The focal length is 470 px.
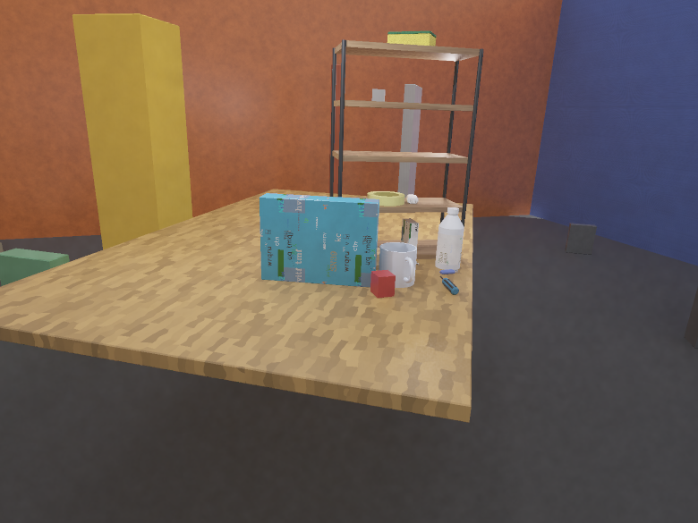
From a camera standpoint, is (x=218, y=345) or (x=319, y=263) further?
(x=319, y=263)

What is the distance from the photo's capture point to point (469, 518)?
52.83 inches

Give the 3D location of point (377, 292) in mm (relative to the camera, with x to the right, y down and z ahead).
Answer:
(64, 70, 1057)

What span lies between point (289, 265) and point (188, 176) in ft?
4.898

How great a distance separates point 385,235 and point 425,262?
12.06 inches

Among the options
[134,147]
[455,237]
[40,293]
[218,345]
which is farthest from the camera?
[134,147]

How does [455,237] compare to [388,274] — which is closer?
[388,274]

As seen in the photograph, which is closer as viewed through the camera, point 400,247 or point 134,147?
point 400,247

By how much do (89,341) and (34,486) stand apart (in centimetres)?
92.6

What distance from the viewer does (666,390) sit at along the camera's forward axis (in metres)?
2.019

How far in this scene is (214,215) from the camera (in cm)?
180.7

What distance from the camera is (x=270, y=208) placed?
1092 mm

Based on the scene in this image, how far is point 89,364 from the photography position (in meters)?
2.074

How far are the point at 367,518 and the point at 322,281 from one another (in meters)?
0.720

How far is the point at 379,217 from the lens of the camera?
1.878m

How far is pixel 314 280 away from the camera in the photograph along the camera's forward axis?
113.2 centimetres

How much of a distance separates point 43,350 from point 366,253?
1.862 meters

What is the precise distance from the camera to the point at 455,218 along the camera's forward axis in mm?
1240

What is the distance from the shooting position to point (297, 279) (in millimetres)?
1136

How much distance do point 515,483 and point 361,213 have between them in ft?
3.393

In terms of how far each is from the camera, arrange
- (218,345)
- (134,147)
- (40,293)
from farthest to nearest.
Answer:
(134,147) → (40,293) → (218,345)

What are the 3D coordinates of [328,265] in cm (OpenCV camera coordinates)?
(-4.7, 0.8, 111.6)

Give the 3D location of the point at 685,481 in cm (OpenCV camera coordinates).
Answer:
(108.4, 71.0, 150.5)
